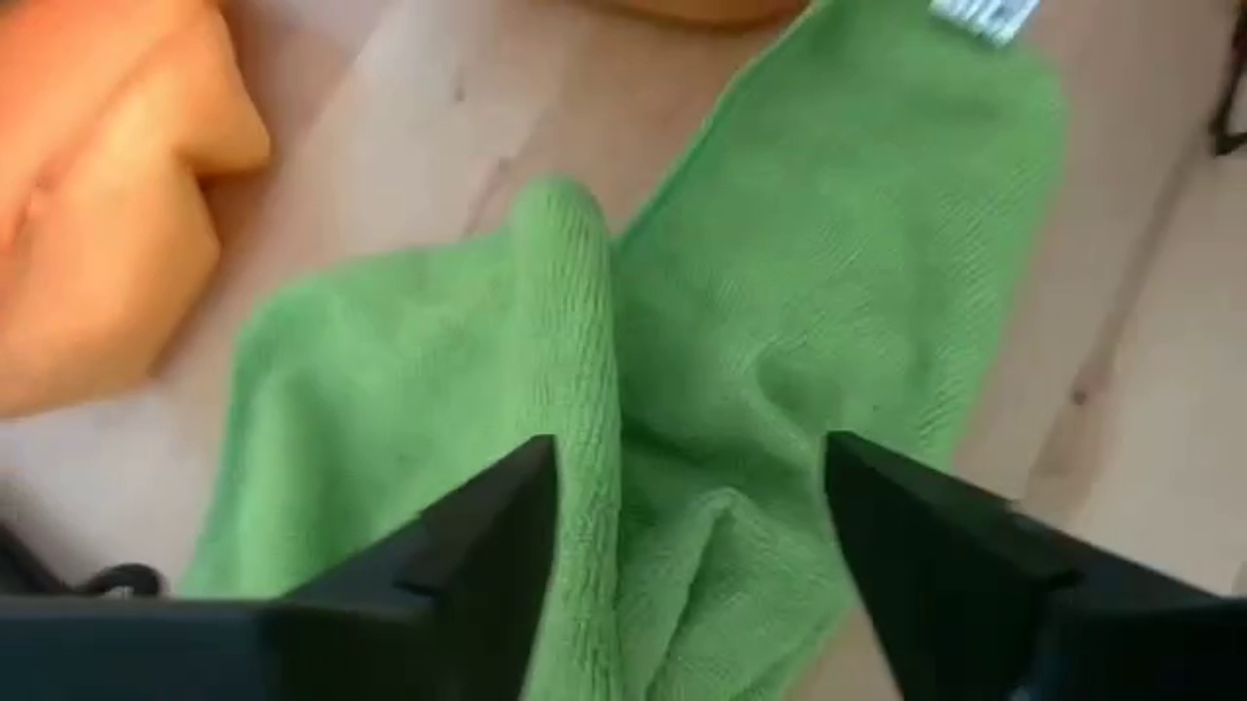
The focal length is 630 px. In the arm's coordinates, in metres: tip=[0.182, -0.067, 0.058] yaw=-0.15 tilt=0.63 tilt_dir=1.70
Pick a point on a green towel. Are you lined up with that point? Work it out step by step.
Green towel: at (786, 312)
Spot straight below the gripper: (711, 485)
Offset right in the picture ≈ 0.020 m
Offset up in the picture ≈ 0.046 m
Picture right, in the arm's axes = (cos(yaw), sin(yaw)) = (cos(-0.15), sin(-0.15)) = (0.989, -0.149)
Picture up, in the arm's axes = (-sin(yaw), cos(yaw)) = (0.149, 0.989)
Move = offset right · picture right + offset up · picture up = 0.020 · (0.989, -0.149) + 0.046 · (0.149, 0.989) = (0.027, 0.043) m
Goal = tip + move = (0.182, -0.067) + (0.027, 0.043) = (0.209, -0.024) m
Length of the move = √(0.027² + 0.043²) = 0.051 m
Lined up (within 0.02 m)? 0.051 ≥ 0.02, so no
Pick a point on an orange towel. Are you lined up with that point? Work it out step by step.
Orange towel: at (127, 110)
Spot straight below the gripper: (711, 485)
Offset right in the picture ≈ -0.204 m
Offset up in the picture ≈ 0.135 m
Picture right, in the arm's axes = (cos(yaw), sin(yaw)) = (cos(-0.15), sin(-0.15)) = (0.989, -0.149)
Picture up, in the arm's axes = (-sin(yaw), cos(yaw)) = (0.149, 0.989)
Move = offset right · picture right + offset up · picture up = -0.204 · (0.989, -0.149) + 0.135 · (0.149, 0.989) = (-0.182, 0.164) m
Goal = tip + move = (0.182, -0.067) + (-0.182, 0.164) = (0.000, 0.097) m
Length of the move = √((-0.182)² + 0.164²) = 0.245 m
Lined up (within 0.02 m)? 0.245 ≥ 0.02, so no
